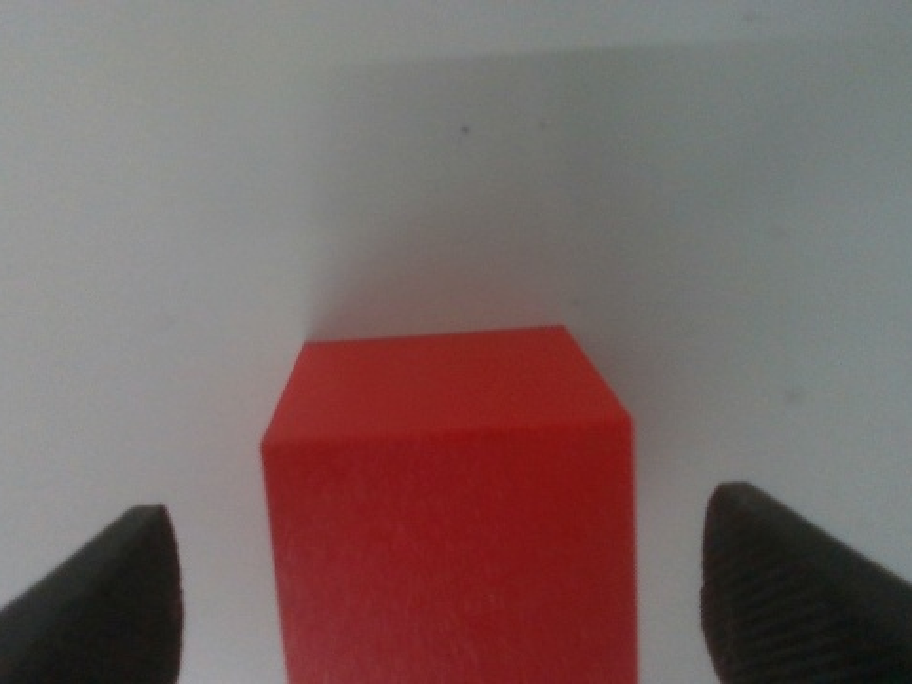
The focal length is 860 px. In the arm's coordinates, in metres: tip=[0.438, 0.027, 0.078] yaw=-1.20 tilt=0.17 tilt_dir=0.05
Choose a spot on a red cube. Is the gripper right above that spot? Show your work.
Red cube: pixel (449, 496)
Going straight down, the gripper lands at: (448, 566)
Gap right in the image ≈ 0.000 m
Gap up in the image ≈ 0.013 m
Image right, in the arm's axes = (cos(yaw), sin(yaw)) = (cos(-1.20), sin(-1.20)) = (0.362, -0.932)
Image up, in the arm's axes = (-sin(yaw), cos(yaw)) = (0.932, 0.362)
Move = gap right × image right + gap up × image up = 0.000 × (0.362, -0.932) + 0.013 × (0.932, 0.362) = (0.012, 0.005) m
Goal = tip + move = (0.438, 0.027) + (0.012, 0.005) = (0.450, 0.032) m
Distance to move = √(0.012² + 0.005²) = 0.013 m
Lined up (within 0.02 m)? 0.013 < 0.02, so yes
